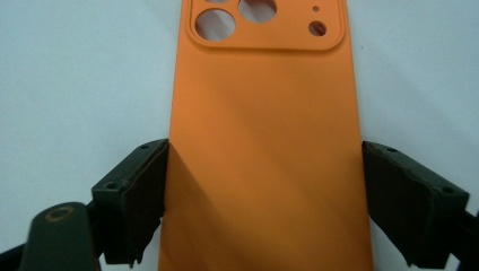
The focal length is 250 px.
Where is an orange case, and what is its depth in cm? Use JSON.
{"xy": [267, 212], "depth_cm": 7.8}
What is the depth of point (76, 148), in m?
0.103
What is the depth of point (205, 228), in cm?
7.8
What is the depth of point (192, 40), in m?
0.090
